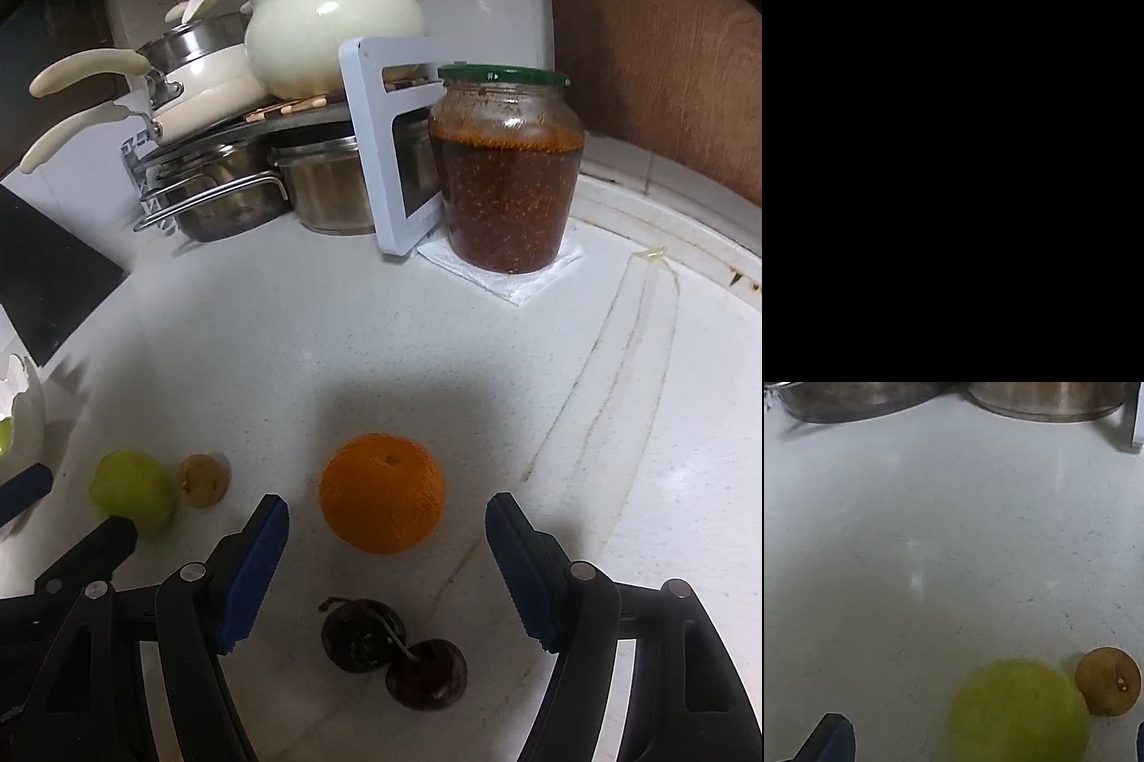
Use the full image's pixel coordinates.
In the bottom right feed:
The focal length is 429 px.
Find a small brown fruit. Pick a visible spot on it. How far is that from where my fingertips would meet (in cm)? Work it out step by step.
Where the fingertips would meet: pixel (995, 717), depth ≈ 13.1 cm
Small brown fruit: pixel (1108, 680), depth ≈ 15.2 cm
Forward = object depth − fingertip depth = 15.2 − 13.1 = 2.1 cm
Right of the fingertips ≈ 4.1 cm
Down from the fingertips ≈ -0.7 cm
Straight-line distance = √(forward² + right² + down²) = √(2.1² + 4.1² + (-0.7)²) = 4.7 cm
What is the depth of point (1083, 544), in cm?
22.9
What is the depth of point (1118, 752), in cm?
15.4
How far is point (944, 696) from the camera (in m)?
0.172
